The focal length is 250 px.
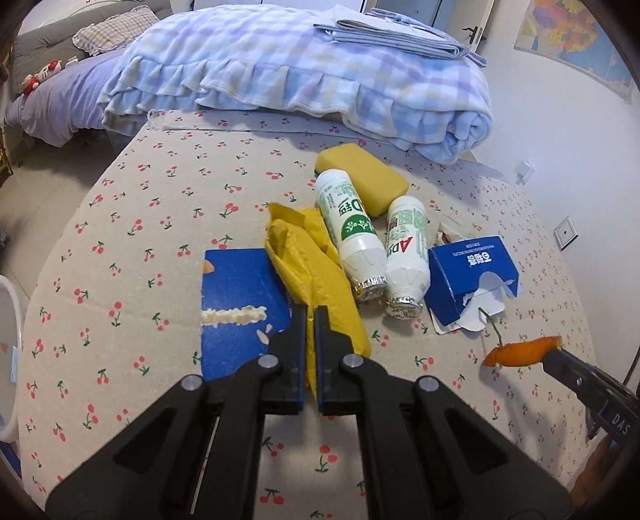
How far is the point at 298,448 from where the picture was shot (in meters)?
0.108

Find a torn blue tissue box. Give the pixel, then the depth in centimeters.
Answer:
[470,276], 17.3 centimeters

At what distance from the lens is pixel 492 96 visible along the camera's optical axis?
1045 millimetres

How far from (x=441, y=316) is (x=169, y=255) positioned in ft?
0.715

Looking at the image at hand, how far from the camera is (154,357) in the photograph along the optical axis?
0.120 meters

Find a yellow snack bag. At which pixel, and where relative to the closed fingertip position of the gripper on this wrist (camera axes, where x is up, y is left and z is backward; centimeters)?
[320,272], offset (2.3, -0.6, -0.4)

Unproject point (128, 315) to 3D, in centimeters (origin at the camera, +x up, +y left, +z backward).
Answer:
(-4.4, 12.4, -13.0)

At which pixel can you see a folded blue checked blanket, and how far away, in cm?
(304, 76), 24.3 cm

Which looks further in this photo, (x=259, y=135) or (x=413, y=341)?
(x=259, y=135)

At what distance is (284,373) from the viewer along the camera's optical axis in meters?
0.075

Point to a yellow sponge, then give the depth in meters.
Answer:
(362,178), 0.221 meters

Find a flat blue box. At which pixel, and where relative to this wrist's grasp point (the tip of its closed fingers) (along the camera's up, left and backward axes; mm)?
[240,304], offset (6, 38, 0)

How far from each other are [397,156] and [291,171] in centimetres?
17.0

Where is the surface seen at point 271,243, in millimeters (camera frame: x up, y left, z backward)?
(5, 23, -144)

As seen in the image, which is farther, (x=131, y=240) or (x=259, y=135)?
(x=259, y=135)

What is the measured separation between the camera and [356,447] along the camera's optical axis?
0.112 m

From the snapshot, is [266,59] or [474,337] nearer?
[474,337]

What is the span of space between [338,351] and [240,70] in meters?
0.328

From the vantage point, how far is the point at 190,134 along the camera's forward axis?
0.265m

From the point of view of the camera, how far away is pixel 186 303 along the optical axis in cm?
14.8

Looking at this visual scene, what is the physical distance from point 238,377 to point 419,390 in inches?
2.25

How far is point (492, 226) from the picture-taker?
284mm
